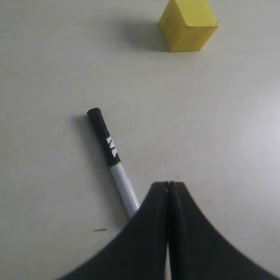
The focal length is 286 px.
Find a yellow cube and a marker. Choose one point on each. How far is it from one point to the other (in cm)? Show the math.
Yellow cube: at (187, 25), depth ≈ 41.5 cm
Marker: at (112, 161), depth ≈ 33.4 cm
Difference in the image plane ≈ 20.9 cm
Depth difference = 41.5 − 33.4 = 8.1 cm
Total distance = √(difference in the image plane² + depth difference²) = √(20.9² + 8.1²) = 22.4 cm
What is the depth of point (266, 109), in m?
0.48
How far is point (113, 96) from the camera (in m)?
0.38
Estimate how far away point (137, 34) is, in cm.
44.7
